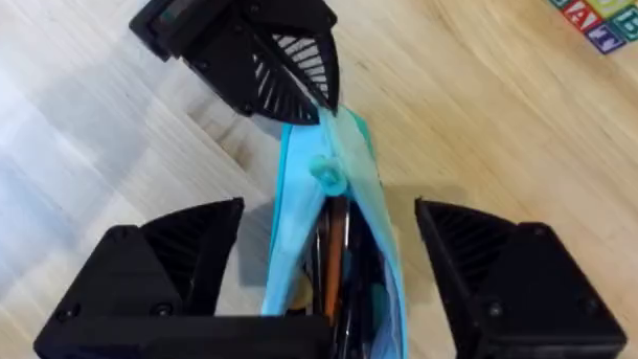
Input: what's the real distance the point at column 176, row 124 to the bag at column 337, row 253
(in inches) Just the number.
Output: 7.4
Input: Tell me if the bag at column 337, row 253 is nearer to the camera than 30 in.
Output: yes
Input: Would you say the point at column 195, row 75 lies more than 20 in from where the camera is?
Output: no
Input: Camera-to-point at column 54, row 257 range in inches? Just the number.
Output: 13.4
Input: What is the Euclidean distance between the point at column 20, row 34 and the point at column 195, row 75 in inches? Just the number.
Output: 6.4
